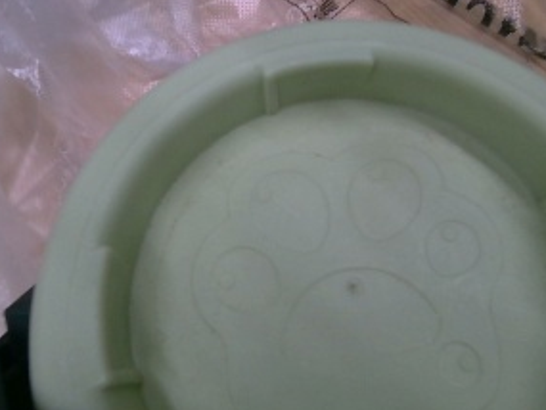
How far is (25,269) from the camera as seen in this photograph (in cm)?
11.9

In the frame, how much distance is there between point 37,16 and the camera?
0.136 m

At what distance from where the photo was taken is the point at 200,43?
0.142 metres

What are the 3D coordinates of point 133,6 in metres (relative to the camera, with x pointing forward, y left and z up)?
(0.143, 0.047, 0.067)

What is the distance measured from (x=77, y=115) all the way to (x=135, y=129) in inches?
2.58

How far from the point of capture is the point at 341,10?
0.483ft

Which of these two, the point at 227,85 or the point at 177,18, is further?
the point at 177,18

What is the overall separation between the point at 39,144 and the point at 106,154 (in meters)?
0.067

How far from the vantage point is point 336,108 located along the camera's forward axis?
0.286ft

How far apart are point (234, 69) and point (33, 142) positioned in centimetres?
8.2

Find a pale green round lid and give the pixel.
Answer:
[351, 255]

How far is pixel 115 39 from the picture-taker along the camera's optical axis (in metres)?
0.139

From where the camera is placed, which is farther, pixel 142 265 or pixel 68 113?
pixel 68 113

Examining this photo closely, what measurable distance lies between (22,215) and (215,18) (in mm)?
89

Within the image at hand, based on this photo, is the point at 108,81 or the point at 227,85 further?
the point at 108,81

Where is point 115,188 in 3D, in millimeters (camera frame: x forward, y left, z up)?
(74, 28, 3)

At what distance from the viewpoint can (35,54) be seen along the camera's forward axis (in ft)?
0.441

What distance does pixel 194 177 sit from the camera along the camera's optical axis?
3.33 inches
